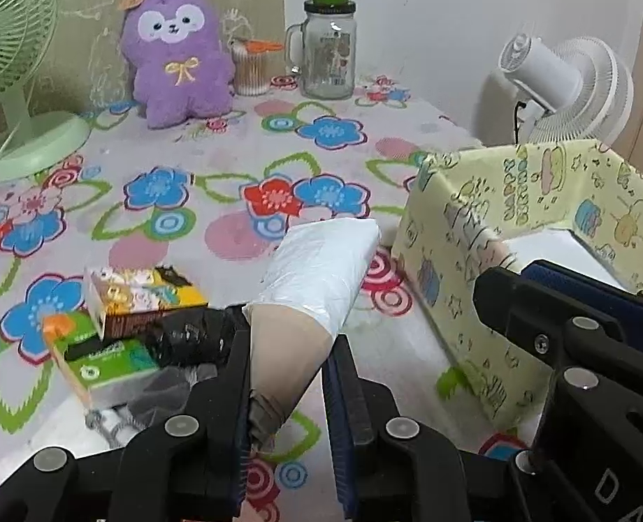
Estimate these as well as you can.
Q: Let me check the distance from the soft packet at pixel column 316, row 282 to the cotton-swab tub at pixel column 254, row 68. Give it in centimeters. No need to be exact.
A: Around 54 cm.
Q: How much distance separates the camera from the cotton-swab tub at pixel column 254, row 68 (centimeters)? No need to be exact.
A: About 58 cm from the camera.
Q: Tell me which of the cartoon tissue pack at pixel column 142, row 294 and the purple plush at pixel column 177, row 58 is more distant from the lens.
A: The purple plush is the farther one.
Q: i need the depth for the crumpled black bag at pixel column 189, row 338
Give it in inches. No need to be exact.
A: 9 in or so.
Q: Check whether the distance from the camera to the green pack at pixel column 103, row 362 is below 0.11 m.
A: no
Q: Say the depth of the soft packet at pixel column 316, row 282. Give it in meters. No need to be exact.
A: 0.12 m or so.
